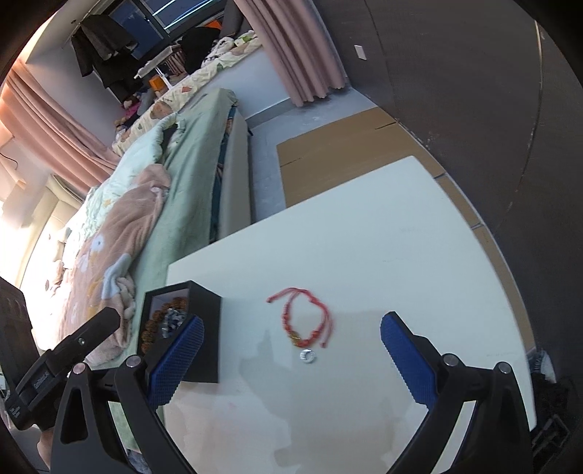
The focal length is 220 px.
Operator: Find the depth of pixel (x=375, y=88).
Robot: 37.6 in
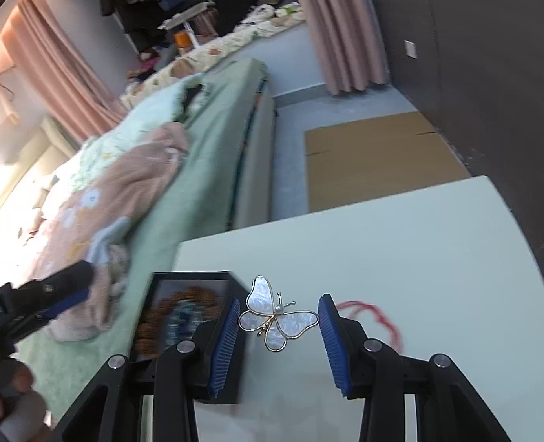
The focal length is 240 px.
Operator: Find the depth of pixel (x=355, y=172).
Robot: 37.3 in
